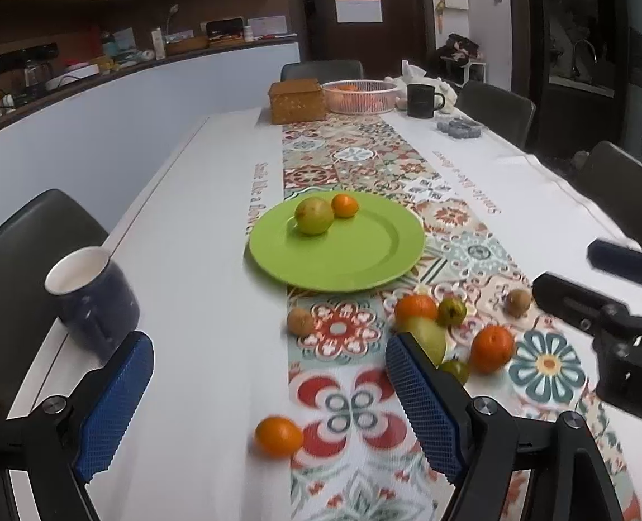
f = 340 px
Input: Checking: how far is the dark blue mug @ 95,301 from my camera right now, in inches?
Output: 10.7 in
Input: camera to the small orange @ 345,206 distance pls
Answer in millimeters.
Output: 469 mm
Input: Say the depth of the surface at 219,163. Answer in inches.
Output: 28.0 in
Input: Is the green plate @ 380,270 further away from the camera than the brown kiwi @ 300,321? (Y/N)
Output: Y
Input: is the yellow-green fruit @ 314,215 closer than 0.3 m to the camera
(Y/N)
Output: N
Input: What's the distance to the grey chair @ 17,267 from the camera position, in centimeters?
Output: 33.8 cm
